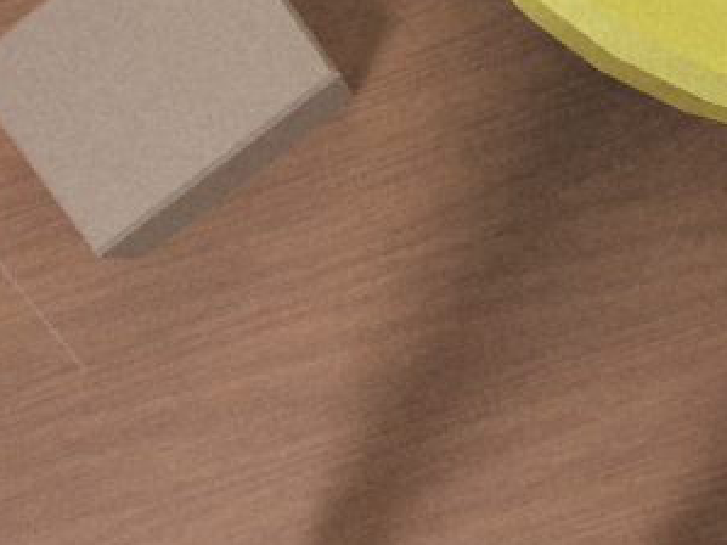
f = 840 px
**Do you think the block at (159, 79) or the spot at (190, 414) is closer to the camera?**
the block at (159, 79)

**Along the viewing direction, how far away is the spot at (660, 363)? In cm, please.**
13.7 cm

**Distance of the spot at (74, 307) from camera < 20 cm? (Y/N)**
Y

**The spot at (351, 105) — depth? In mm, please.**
141 mm

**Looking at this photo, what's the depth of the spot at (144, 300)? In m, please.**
0.145 m

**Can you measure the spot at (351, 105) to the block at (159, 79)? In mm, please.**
32 mm

